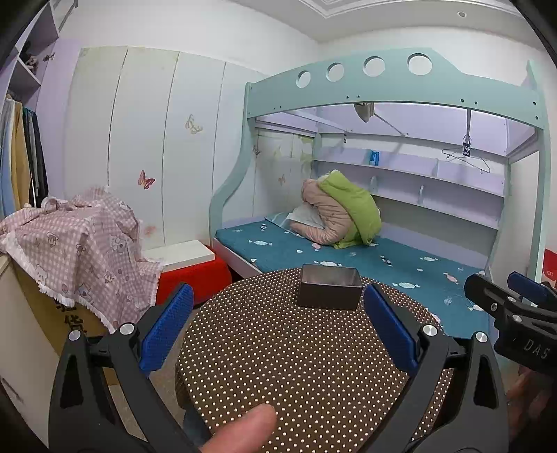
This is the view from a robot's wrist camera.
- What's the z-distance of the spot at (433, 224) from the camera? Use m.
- 1.415 m
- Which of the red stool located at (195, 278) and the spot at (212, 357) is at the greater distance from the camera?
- the red stool located at (195, 278)
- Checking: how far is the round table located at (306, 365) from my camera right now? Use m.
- 0.305 m
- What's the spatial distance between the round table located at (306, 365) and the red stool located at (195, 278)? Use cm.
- 113.8 cm
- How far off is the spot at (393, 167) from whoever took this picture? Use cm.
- 160.9 cm
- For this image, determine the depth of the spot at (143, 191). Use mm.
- 1226 mm
